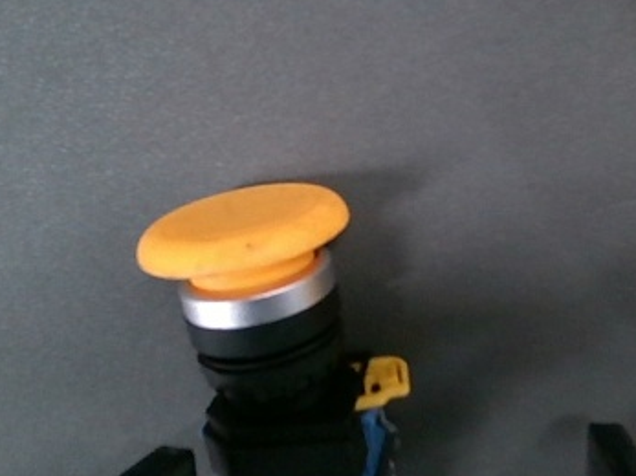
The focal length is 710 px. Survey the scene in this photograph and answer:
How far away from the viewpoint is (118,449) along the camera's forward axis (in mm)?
178

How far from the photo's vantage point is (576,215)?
0.468ft

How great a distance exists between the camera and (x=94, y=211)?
0.161m

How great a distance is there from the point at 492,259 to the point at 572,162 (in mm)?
27

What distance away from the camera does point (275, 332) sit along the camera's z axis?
131 mm

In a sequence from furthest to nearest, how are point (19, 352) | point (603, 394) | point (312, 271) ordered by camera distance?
point (19, 352) > point (603, 394) > point (312, 271)

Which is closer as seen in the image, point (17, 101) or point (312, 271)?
point (312, 271)

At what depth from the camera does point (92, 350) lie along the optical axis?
17.1 centimetres

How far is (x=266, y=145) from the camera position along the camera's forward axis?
5.91 inches

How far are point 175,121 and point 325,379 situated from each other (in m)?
0.061

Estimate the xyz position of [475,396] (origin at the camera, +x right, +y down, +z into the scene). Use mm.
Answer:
(36, 36, 159)

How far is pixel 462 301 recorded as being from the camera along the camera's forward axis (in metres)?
0.153

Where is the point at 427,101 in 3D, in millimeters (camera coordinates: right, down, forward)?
(22, -28, 141)

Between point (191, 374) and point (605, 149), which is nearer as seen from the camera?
point (605, 149)

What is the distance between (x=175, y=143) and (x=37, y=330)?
56mm

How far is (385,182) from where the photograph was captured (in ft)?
0.485

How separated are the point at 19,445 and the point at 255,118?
0.100m

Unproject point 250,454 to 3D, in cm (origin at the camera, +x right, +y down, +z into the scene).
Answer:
(-1.2, 4.0, 13.7)

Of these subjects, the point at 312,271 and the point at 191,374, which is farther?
the point at 191,374

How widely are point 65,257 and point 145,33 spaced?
0.173ft

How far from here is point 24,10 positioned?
0.493ft

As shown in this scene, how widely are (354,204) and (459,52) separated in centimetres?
3.8

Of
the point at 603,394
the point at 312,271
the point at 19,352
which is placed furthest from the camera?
the point at 19,352
